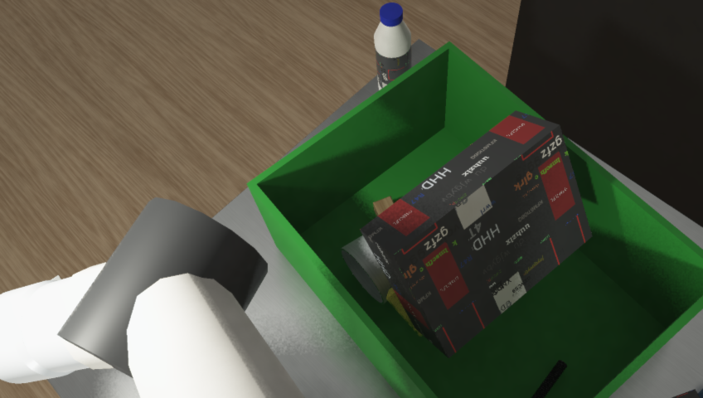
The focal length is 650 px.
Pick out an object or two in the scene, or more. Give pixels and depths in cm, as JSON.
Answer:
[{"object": "box", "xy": [481, 230], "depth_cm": 60.7}, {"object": "bottle", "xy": [392, 45], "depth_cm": 86.6}]

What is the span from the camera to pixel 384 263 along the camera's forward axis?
61.7cm

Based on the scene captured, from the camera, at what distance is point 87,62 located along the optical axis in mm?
2153

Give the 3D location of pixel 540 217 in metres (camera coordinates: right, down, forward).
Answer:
(0.185, 0.018, 0.640)

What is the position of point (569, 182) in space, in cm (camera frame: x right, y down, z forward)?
(21.6, -1.6, 64.4)

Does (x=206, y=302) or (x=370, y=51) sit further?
(x=370, y=51)

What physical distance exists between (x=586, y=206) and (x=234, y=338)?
20.06 inches

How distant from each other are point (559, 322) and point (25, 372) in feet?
1.881

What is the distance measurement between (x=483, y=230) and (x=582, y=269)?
0.870ft

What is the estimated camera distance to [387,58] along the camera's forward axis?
0.887 meters

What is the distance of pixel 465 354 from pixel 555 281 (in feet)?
0.480

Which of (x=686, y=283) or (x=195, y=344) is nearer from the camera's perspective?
(x=195, y=344)

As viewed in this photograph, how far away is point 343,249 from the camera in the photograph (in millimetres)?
774

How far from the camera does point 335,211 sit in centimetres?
88.0

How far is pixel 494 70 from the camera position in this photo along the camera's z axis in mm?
1980

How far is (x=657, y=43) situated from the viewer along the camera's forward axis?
1.069 metres

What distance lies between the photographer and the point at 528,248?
647 mm
